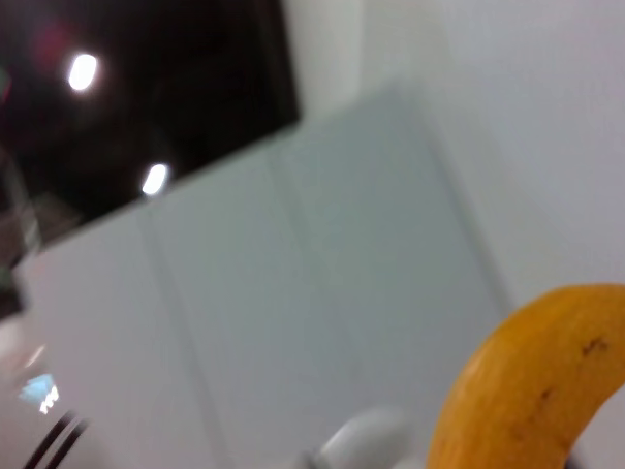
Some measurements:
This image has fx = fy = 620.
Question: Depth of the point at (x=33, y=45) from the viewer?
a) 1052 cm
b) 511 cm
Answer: b) 511 cm

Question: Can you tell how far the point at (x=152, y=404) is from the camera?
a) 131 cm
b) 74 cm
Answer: a) 131 cm

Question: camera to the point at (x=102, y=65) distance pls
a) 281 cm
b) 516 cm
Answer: b) 516 cm

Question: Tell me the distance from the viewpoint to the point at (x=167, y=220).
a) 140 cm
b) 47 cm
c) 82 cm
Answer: a) 140 cm

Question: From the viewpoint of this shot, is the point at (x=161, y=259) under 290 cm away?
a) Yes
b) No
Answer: a) Yes

